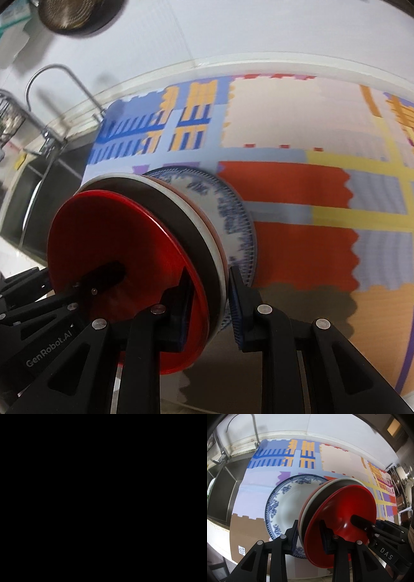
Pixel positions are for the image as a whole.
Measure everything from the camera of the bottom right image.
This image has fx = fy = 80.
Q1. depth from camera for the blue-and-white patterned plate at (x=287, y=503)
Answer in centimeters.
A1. 19.0 cm

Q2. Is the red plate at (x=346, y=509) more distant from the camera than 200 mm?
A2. No

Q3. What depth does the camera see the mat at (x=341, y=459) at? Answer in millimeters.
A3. 319 mm

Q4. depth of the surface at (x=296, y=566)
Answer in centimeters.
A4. 15.1 cm

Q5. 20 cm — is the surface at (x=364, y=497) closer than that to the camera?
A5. Yes

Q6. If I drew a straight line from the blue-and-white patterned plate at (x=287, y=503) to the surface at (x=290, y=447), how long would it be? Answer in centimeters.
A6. 27.2 cm

